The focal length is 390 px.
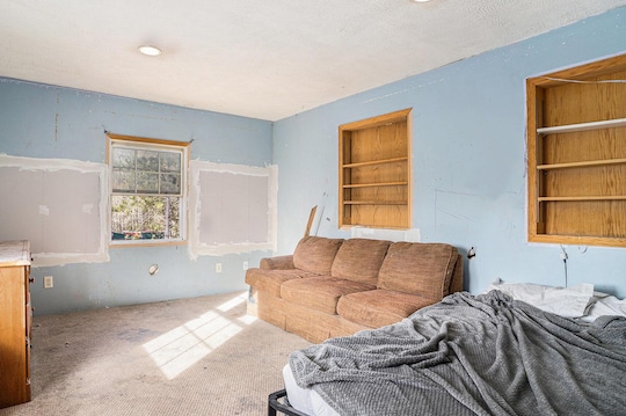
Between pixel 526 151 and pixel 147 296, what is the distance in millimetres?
4281

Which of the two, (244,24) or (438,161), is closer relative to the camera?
(244,24)

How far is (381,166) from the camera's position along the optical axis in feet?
14.4

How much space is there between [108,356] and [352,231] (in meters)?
2.72

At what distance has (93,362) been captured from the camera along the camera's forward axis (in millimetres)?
2931

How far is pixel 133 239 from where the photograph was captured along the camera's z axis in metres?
4.71

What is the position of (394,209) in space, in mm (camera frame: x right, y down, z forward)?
(870, 10, 4268)

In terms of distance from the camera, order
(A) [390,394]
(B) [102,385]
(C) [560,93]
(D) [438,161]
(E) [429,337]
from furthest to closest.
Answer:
1. (D) [438,161]
2. (C) [560,93]
3. (B) [102,385]
4. (E) [429,337]
5. (A) [390,394]

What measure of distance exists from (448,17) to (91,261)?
14.0 ft

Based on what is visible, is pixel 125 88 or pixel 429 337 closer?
pixel 429 337

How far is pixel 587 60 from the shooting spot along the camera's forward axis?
278 centimetres

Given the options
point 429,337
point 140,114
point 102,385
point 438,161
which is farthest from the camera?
point 140,114

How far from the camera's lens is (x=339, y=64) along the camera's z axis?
11.7ft

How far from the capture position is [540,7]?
261 cm

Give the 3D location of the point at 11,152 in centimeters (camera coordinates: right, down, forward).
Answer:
(-314, -58, 388)

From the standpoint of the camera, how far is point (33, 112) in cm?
399

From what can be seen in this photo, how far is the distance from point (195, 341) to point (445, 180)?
2.69 metres

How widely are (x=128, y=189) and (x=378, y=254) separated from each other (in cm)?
308

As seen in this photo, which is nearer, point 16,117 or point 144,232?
point 16,117

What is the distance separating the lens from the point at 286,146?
5.54 meters

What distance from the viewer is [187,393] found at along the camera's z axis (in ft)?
8.17

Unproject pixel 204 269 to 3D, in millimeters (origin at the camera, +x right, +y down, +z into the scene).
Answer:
(-1449, 816, 5155)

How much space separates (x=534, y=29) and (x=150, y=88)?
3.65 m
